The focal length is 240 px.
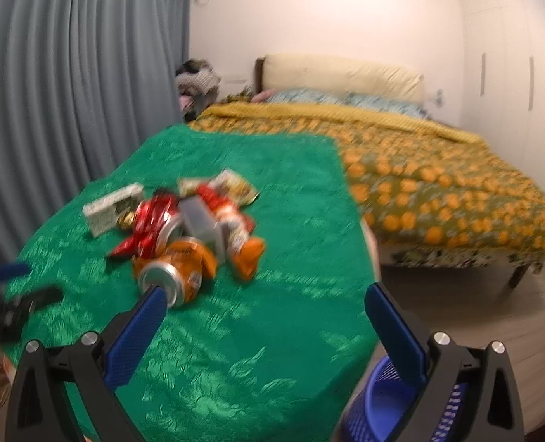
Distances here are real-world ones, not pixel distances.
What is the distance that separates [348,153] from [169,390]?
69.3cm

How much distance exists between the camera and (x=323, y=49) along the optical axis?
76.69 inches

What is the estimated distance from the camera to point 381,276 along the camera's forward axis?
85.8 cm

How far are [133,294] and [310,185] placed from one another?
39.0cm

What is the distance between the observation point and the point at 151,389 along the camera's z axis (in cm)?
15.1

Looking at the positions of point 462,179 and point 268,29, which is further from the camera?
point 268,29

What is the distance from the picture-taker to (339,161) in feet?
2.014

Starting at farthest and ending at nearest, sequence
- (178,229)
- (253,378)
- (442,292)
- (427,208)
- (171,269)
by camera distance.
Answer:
(442,292)
(427,208)
(178,229)
(171,269)
(253,378)

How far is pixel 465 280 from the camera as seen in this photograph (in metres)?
0.788

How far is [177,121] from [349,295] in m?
2.122

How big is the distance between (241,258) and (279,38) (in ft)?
8.551

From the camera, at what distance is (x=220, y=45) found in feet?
6.908

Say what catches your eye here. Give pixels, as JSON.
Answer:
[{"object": "blue basket", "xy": [377, 412]}]

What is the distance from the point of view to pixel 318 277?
0.903 ft

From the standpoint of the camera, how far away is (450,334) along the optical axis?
0.601 metres

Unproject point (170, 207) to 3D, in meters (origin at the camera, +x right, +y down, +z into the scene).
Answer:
(-0.129, -0.017, 0.283)

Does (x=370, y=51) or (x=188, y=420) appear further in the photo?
(x=370, y=51)

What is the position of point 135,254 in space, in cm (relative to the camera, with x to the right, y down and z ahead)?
(-19.3, 4.7, 29.5)
